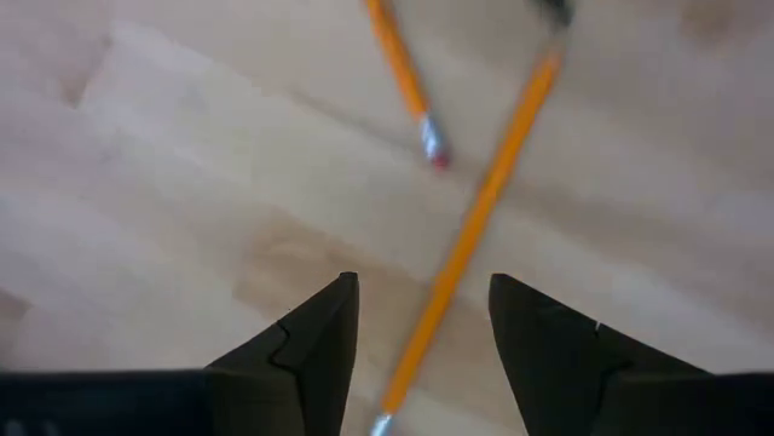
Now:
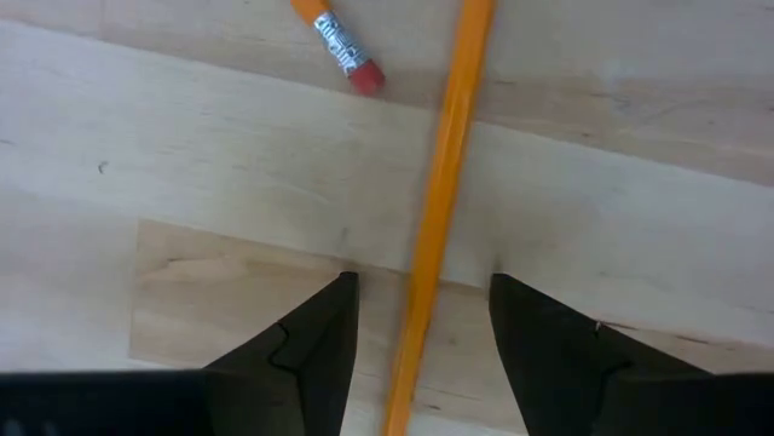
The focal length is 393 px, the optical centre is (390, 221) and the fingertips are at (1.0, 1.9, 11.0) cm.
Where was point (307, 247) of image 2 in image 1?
[371, 252]
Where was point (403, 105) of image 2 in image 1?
[456, 186]
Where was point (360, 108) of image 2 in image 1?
[431, 177]
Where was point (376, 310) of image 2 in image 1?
[400, 307]
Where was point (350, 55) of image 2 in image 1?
[434, 141]
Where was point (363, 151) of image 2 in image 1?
[426, 205]
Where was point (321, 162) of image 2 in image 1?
[396, 204]
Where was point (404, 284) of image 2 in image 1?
[426, 292]
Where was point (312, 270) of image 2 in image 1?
[369, 267]
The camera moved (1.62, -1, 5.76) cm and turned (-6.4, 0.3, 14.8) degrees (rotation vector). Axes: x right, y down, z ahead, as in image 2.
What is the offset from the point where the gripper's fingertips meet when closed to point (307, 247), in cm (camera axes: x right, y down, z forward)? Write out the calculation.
Same point in image 1: (371, 252)
Lens distortion: small
Without the rotation = (371, 252) rotated by (6.4, -0.3, -14.8) degrees = (372, 213)
Disparity in x = 372 − 307 = 65 px
Pixels from centre = 372 − 390 = -18 px
Depth = (focal length × move right − pixels from centre × move ahead) / disparity = (393 × 1.62 − (-18) × 5.76) / 65 = (636.66 − (-103.68)) / 65 = 740.34 / 65 = 11.4 cm
Right of the camera = (x − centre x) × depth / focal length = (307 − 390) × 11.4 / 393 = -2.4 cm
Down from the camera = (y − centre y) × depth / focal length = (247 − 221) × 11.4 / 393 = 0.8 cm
From the fingertips = (right, down, depth) − fingertips = (-2.4, 0.8, 11.4) − (1.0, 1.9, 11.0) = (-3.4, -1.1, 0.4) cm
Between the fingers? maybe
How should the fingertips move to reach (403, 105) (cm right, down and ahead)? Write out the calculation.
Same point in image 1: (456, 186)
Lens distortion: small
Without the rotation = (456, 186) rotated by (6.4, -0.3, -14.8) degrees = (438, 126)
Disparity in x = 438 − 403 = 35 px
Pixels from centre = 438 − 390 = 48 px
Depth = (focal length × move right − pixels from centre × move ahead) / disparity = (393 × 1.62 − 48 × 5.76) / 35 = (636.66 − 276.48) / 35 = 360.18 / 35 = 10.3 cm
Right of the camera = (x − centre x) × depth / focal length = (403 − 390) × 10.3 / 393 = 0.3 cm
Down from the camera = (y − centre y) × depth / focal length = (105 − 221) × 10.3 / 393 = -3.0 cm
From the fingertips = (right, down, depth) − fingertips = (0.3, -3.0, 10.3) − (1.0, 1.9, 11.0) = (-0.7, -4.9, -0.7) cm
Between the fingers? no
